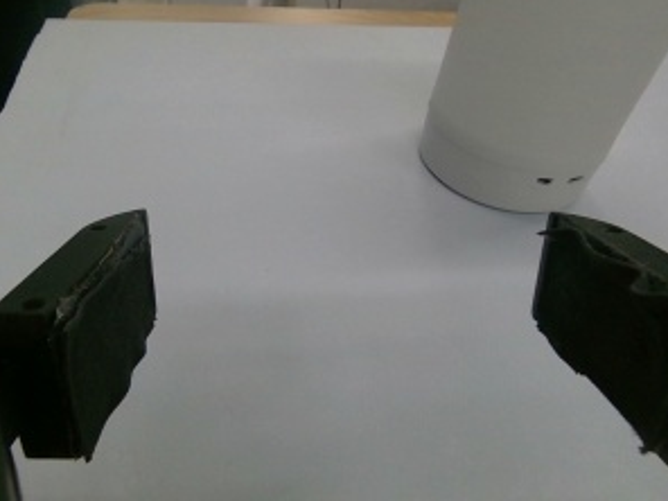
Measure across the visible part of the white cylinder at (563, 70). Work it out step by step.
Actual size ≈ 7.9 cm
Endpoints: (451, 36), (641, 94)
Apparent size = √((641 − 451)² + (94 − 36)²) = 199 px
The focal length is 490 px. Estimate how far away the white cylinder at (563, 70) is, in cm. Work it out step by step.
Depth = focal length × actual size / apparent size = 490 × 7.9 / 199 = 19.5 cm
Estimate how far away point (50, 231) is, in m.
0.201
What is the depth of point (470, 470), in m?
0.144
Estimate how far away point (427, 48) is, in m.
0.358
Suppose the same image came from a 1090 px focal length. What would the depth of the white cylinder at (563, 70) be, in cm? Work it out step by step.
Depth = focal length × actual size / apparent size = 1090 × 7.9 / 199 = 43.3 cm
